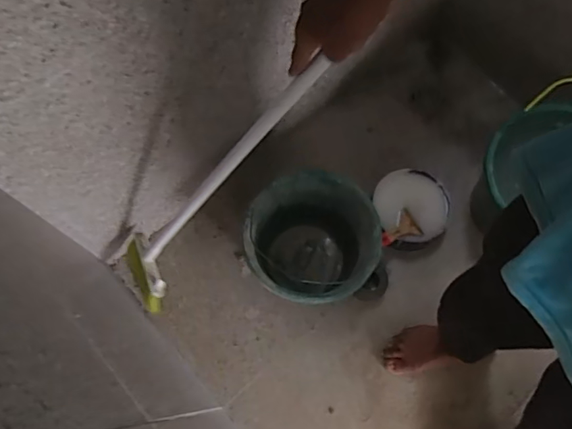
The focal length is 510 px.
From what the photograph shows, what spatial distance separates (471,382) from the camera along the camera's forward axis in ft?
3.510

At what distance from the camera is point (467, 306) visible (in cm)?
74.7

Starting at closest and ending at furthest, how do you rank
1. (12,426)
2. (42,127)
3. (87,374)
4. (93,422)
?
(12,426) < (93,422) < (87,374) < (42,127)

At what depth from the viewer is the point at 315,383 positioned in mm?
1073

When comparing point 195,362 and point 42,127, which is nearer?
point 42,127

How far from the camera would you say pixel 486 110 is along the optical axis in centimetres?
125.9

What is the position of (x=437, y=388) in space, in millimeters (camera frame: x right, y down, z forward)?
(325, 374, 1073)

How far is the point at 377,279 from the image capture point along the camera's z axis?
1110 millimetres

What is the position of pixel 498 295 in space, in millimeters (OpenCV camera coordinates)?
(308, 118, 726)

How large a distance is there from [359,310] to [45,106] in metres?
0.746

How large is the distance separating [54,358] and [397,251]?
2.873ft

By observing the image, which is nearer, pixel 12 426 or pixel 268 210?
pixel 12 426

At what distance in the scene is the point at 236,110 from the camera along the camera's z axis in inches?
40.22

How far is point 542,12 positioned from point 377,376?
0.818 meters

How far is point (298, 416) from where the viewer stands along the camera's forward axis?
41.28 inches

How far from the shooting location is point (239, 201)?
120.2cm

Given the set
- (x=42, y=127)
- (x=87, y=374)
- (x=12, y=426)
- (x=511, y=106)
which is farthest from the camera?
(x=511, y=106)

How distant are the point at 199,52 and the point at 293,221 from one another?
1.492ft

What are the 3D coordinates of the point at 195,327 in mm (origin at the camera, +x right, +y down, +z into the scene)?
(-196, 246, 1120)

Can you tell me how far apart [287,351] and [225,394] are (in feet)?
0.516

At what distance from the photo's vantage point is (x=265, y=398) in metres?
1.043

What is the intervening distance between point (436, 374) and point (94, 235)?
76.0 centimetres

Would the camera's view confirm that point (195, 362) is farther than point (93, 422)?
Yes
